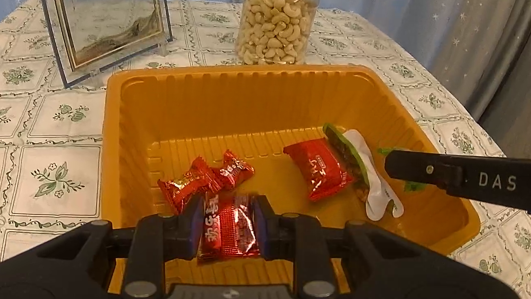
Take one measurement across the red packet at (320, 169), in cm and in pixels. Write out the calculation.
Actual size ≈ 5.2 cm
Opposite edges: (305, 141), (334, 193)
Size in the image = √((334 − 305)² + (193 − 141)²) = 60 px
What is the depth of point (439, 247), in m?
0.165
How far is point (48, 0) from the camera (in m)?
0.259
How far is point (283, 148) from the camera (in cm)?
27.9
